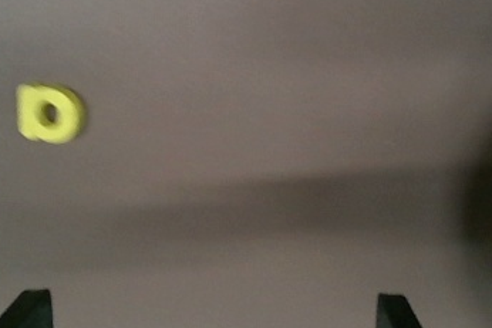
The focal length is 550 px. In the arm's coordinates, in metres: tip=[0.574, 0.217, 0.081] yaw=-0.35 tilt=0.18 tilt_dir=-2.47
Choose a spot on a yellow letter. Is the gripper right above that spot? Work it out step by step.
Yellow letter: pixel (50, 110)
Going straight down, the gripper lands at: (247, 188)
Offset right in the image: about -0.087 m
Offset up in the image: about 0.036 m
Image right, in the arm's axes = (cos(yaw), sin(yaw)) = (cos(-0.35), sin(-0.35)) = (0.939, -0.343)
Image up, in the arm's axes = (-sin(yaw), cos(yaw)) = (0.343, 0.939)
Move = offset right * image right + offset up * image up = -0.087 * (0.939, -0.343) + 0.036 * (0.343, 0.939) = (-0.069, 0.064) m
Goal = tip + move = (0.574, 0.217) + (-0.069, 0.064) = (0.505, 0.281) m
Length of the move = sqrt((-0.069)^2 + 0.064^2) = 0.094 m
Lined up (within 0.02 m)? 0.094 >= 0.02, so no
